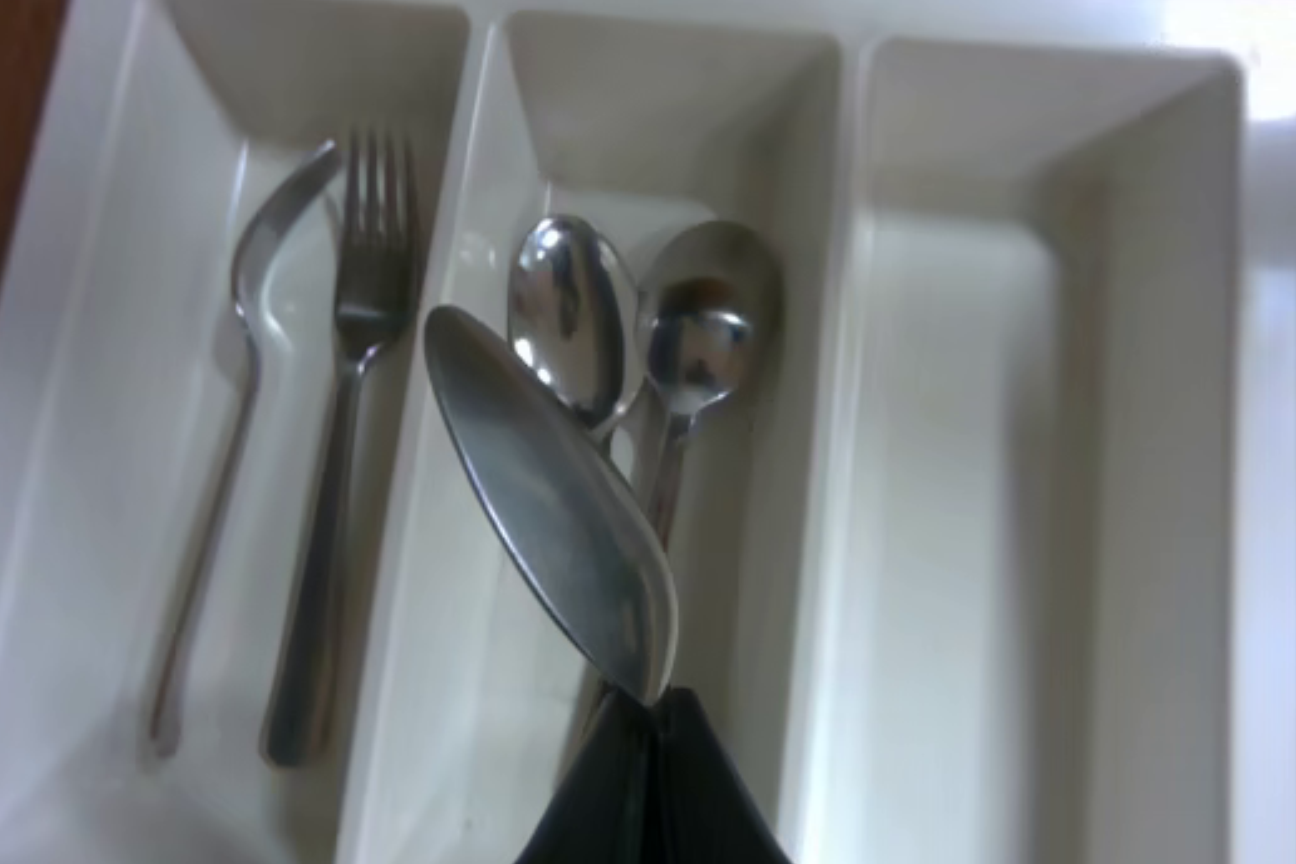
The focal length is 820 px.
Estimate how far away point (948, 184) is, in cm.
25.7
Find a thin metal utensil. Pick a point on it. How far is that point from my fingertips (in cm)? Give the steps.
Where the fingertips would meet: pixel (654, 732), depth ≈ 9.5 cm
Thin metal utensil: pixel (375, 280), depth ≈ 25.7 cm
Forward = object depth - fingertip depth = 25.7 - 9.5 = 16.2 cm
Right of the fingertips ≈ -9.0 cm
Down from the fingertips ≈ -8.6 cm
Total distance = sqrt(forward^2 + right^2 + down^2) = sqrt(16.2^2 + (-9.0)^2 + (-8.6)^2) = 20.4 cm
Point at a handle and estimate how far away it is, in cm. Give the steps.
Location: (310, 656)
Edges: (290, 766), (356, 367)
Size in the image = sqrt((356 - 290)^2 + (766 - 367)^2) = 404 px
Physical size ≈ 12.0 cm
Depth = focal length * physical size / size in the image = 820 * 12.0 / 404 = 24.4 cm
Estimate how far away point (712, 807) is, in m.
0.07
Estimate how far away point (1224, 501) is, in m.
0.19
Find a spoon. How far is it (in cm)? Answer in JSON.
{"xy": [712, 325], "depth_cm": 24.3}
